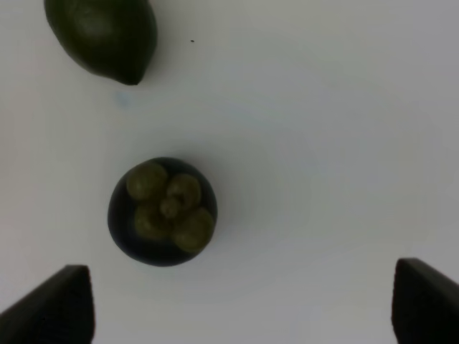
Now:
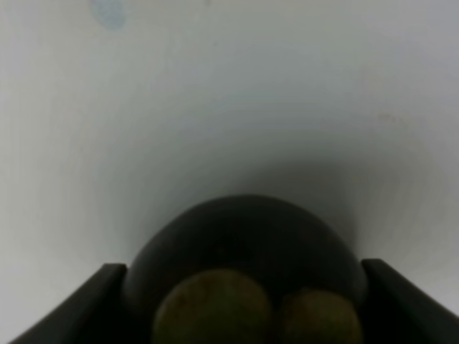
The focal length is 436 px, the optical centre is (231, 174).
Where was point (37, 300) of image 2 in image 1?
[57, 239]
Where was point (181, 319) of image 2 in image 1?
[131, 178]
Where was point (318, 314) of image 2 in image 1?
[184, 177]
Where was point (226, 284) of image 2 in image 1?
[148, 169]
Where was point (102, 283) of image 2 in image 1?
on the gripper
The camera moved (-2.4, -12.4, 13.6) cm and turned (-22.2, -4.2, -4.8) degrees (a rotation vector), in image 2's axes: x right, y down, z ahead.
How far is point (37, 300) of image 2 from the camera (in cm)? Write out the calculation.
Match in image 1: (57, 239)
Lens distortion: small
With the camera's turn undone = (57, 239) rotated by (22.2, 4.2, 4.8) degrees = (92, 55)
Disparity in y = 55 − 300 = -245 px
Pixels from centre = 55 − 174 = -119 px
Depth = (focal length × move down − pixels from centre × move ahead) / disparity = (436 × (-12.4) − (-119) × 13.6) / (-245) = (-5406.4 − (-1618.4)) / (-245) = -3788 / (-245) = 15.5 cm
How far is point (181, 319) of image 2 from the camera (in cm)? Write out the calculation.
Match in image 1: (131, 178)
Lens distortion: small
With the camera's turn undone = (131, 178) rotated by (22.2, 4.2, 4.8) degrees = (165, -6)
Disparity in y = -6 − 319 = -325 px
Pixels from centre = -6 − 174 = -180 px
Depth = (focal length × move down − pixels from centre × move ahead) / disparity = (436 × (-12.4) − (-180) × 13.6) / (-325) = (-5406.4 − (-2448)) / (-325) = -2958.4 / (-325) = 9.1 cm
